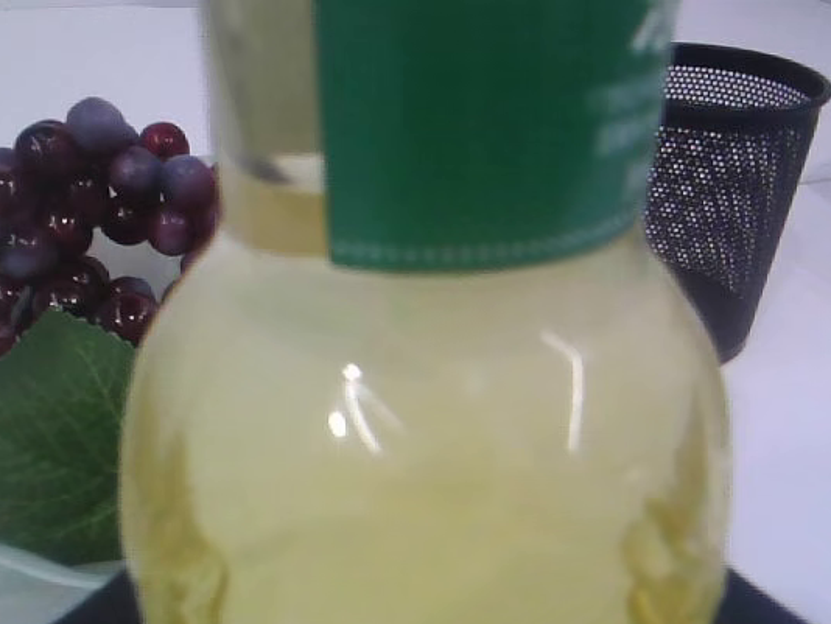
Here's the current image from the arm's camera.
### To grasp the grape at x=185, y=178, what opening width is needed?
about 1.7 cm

